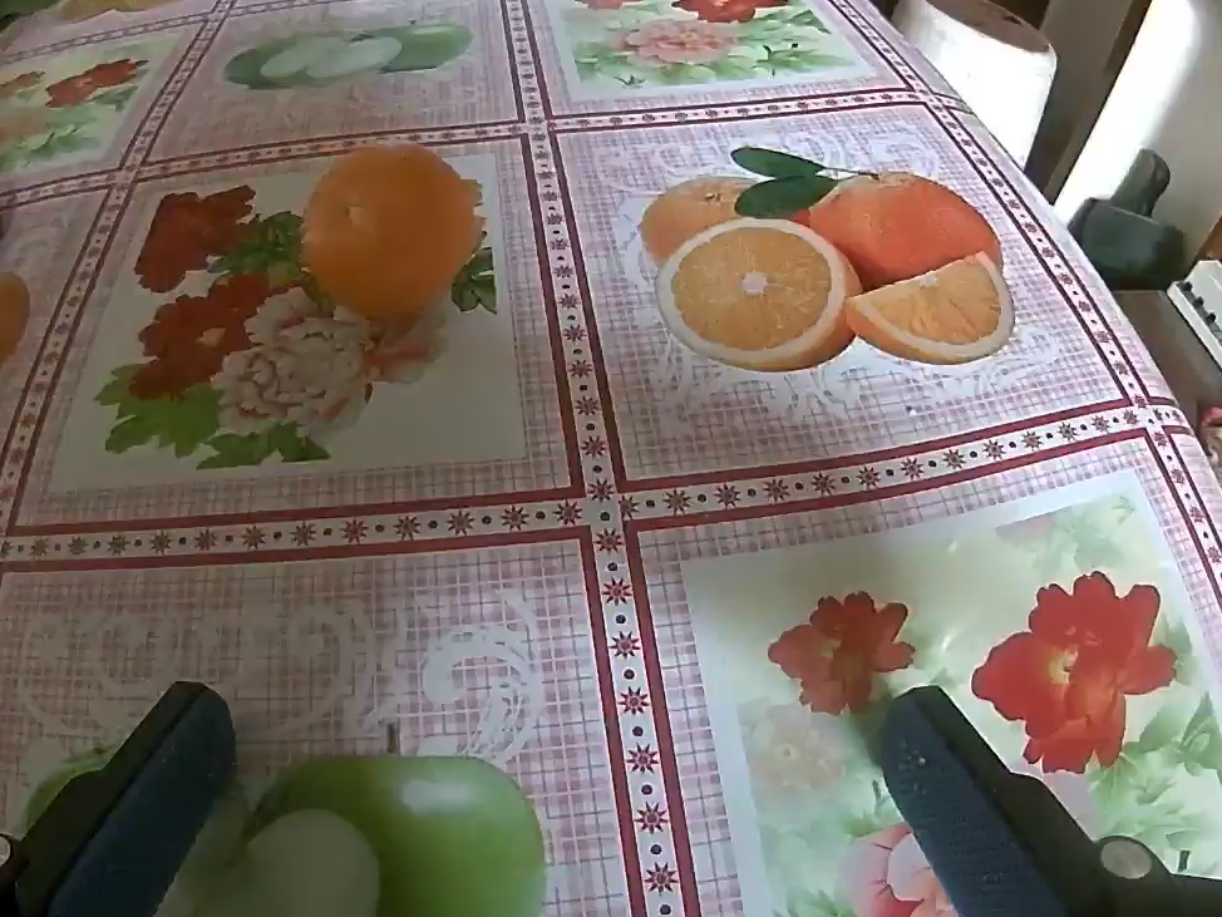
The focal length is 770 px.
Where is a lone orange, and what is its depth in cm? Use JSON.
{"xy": [393, 231], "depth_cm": 13.8}
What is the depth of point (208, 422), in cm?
14.3
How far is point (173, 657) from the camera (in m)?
0.117
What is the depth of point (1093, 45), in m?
0.958
